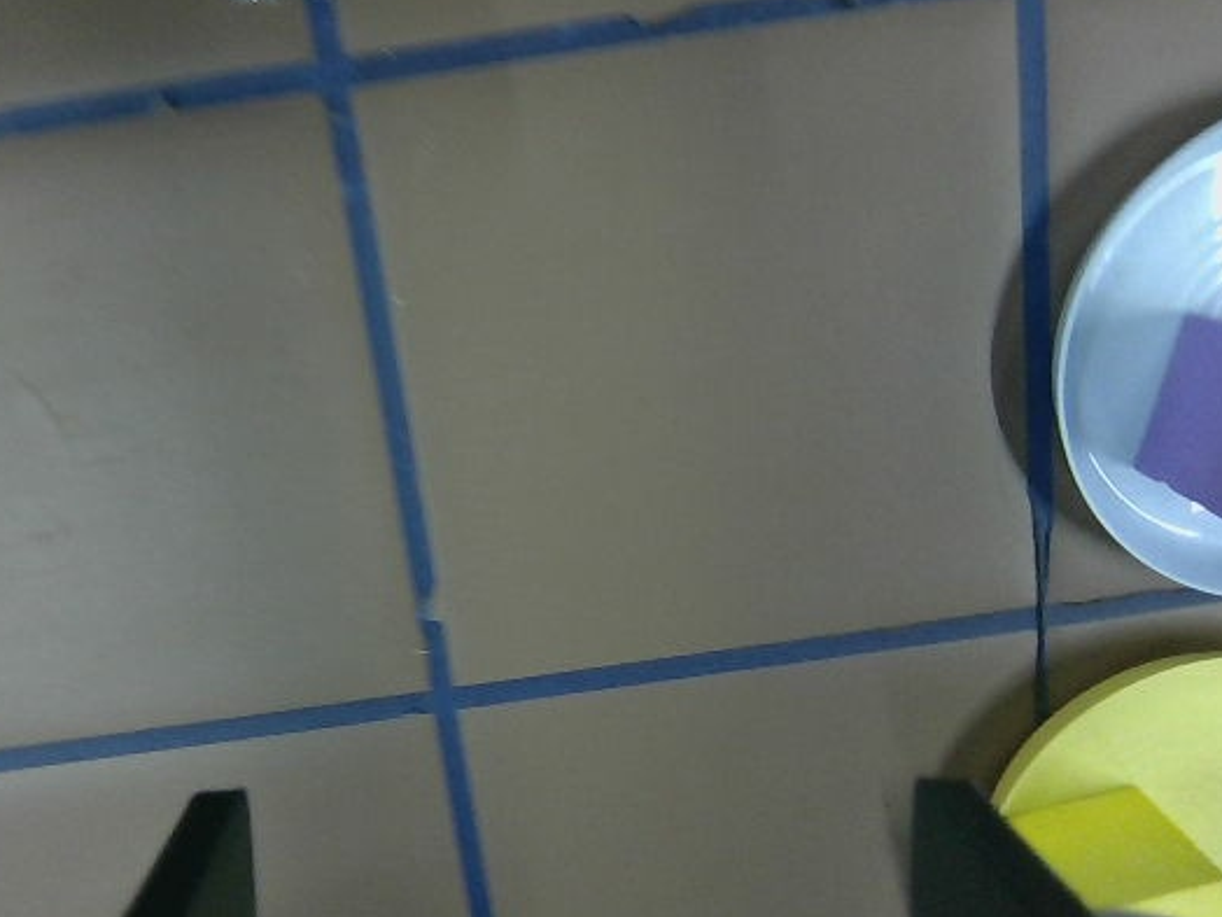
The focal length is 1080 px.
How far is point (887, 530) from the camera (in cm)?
42.3
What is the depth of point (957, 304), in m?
0.400
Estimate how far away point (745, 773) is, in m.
0.449
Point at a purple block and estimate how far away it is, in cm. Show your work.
Location: (1185, 451)
Endpoints: (1185, 318), (1185, 495)
Size in the image = 495 - 318 = 177 px
Physical size ≈ 6.6 cm
Distance from the camera = focal length · physical size / size in the image = 1080 · 6.6 / 177 = 40.3 cm
